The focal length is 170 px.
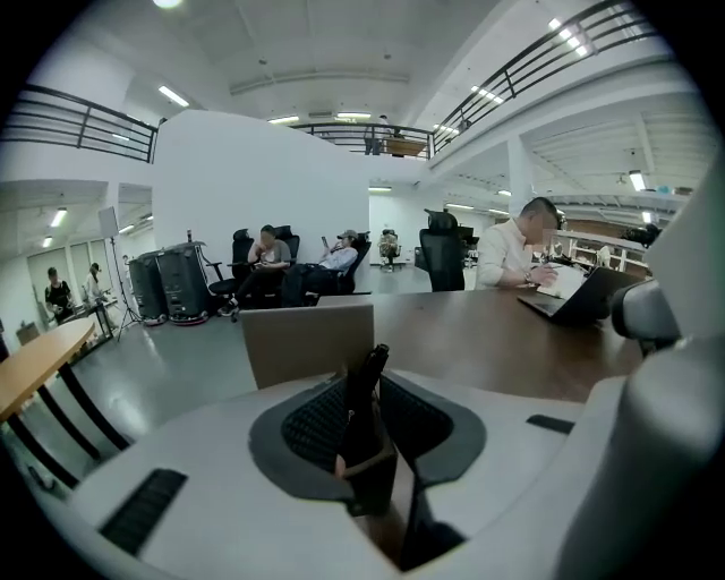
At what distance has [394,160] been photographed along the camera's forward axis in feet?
10.989

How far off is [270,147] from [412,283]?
3.506m

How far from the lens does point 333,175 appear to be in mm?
2116

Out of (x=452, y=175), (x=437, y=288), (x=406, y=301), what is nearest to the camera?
(x=406, y=301)

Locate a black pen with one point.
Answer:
(373, 365)

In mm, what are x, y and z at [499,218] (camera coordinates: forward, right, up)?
(5377, 5272, 2749)

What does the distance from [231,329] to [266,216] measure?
5.088 ft

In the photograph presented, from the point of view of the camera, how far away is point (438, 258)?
3.628 ft

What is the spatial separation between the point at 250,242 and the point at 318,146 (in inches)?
65.78

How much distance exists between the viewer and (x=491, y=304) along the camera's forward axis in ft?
1.656

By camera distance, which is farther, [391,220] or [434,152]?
[391,220]

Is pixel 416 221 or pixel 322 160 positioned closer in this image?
pixel 322 160

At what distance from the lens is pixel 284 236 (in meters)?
2.124

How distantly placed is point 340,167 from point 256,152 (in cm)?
126.3

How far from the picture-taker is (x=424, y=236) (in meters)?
1.057

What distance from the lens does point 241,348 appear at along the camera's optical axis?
1.420m

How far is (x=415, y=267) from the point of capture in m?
5.130

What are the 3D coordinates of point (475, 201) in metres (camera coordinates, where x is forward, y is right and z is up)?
(4.800, 3.750, 2.946)
